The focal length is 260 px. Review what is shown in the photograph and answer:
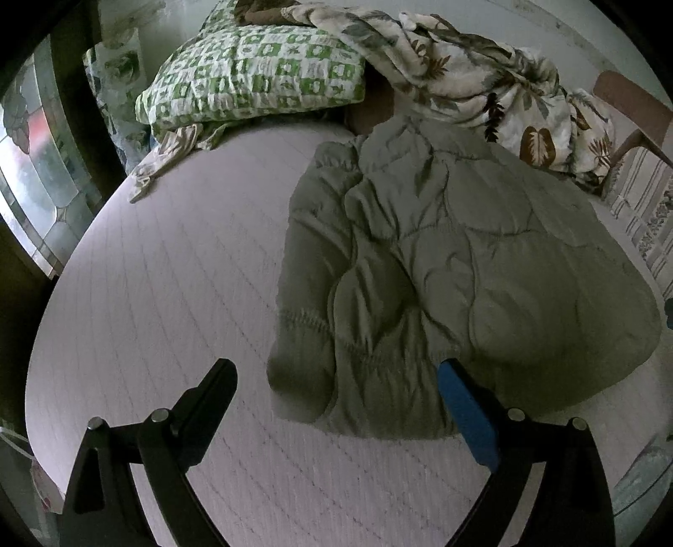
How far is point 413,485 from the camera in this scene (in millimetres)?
147

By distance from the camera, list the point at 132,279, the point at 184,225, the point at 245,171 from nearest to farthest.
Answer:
the point at 132,279, the point at 184,225, the point at 245,171

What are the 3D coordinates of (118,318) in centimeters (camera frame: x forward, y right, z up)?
(22.2, -25.4, -3.5)

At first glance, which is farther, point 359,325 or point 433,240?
point 433,240

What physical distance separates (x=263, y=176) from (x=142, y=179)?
0.273m

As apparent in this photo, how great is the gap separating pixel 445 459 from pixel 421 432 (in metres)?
0.072

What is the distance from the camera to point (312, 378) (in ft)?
0.412

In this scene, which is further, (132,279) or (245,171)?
(245,171)

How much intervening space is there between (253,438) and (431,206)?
225mm

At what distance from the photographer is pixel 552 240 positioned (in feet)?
0.527

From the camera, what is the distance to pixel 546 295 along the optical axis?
0.438 feet

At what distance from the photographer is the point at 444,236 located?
0.165 m

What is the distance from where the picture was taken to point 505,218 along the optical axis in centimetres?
17.3

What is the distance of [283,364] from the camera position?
129mm

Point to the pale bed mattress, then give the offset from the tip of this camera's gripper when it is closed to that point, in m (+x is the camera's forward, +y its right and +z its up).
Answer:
(168, 273), offset (0.129, -0.196, 0.053)

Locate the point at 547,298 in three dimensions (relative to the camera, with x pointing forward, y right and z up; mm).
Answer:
(132, 145, -6)

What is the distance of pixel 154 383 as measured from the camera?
0.185 metres

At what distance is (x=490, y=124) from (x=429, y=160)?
428 mm
